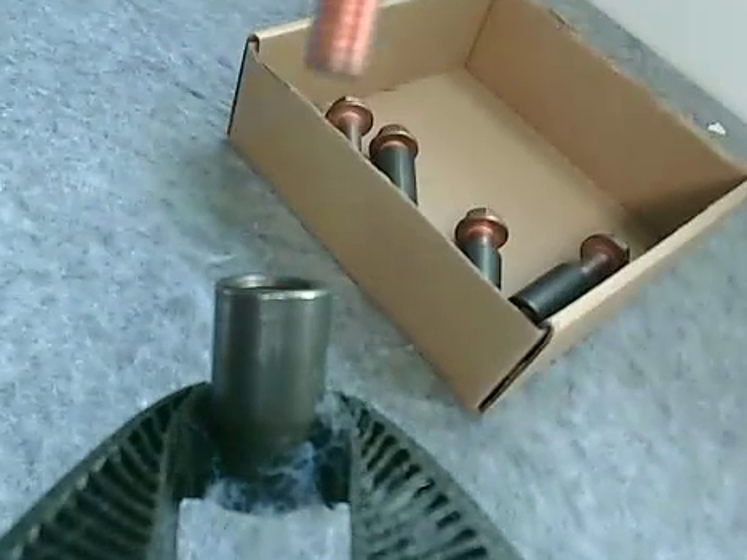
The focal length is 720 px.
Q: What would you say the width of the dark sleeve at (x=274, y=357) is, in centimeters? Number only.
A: 1.7
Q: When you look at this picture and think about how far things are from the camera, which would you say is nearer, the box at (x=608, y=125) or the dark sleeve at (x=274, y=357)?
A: dark sleeve
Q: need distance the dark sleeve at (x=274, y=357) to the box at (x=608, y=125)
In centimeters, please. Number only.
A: 27.3
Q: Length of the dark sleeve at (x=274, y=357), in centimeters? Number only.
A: 2.9
